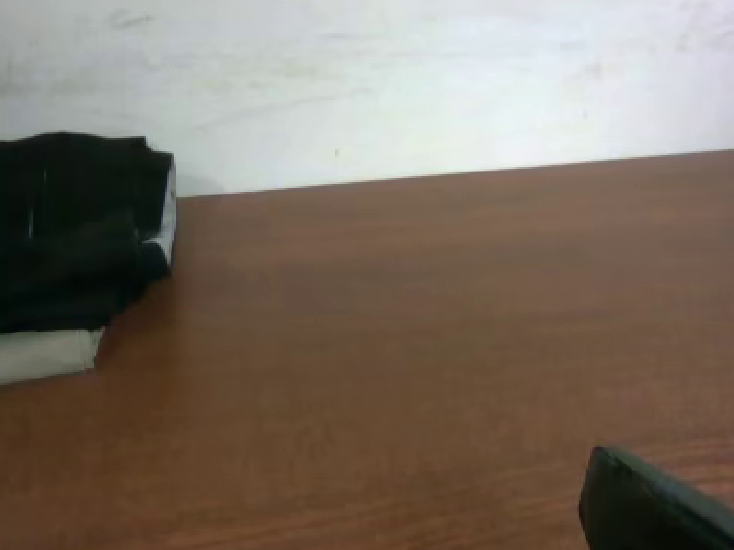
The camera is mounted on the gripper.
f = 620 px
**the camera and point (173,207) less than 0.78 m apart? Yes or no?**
Yes.

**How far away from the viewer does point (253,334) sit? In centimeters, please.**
42.2 cm.

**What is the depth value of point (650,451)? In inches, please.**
13.8 in.

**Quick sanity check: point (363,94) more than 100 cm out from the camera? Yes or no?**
No.

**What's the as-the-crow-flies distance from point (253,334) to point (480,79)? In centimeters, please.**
36.7 cm.

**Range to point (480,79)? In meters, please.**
0.632 m.

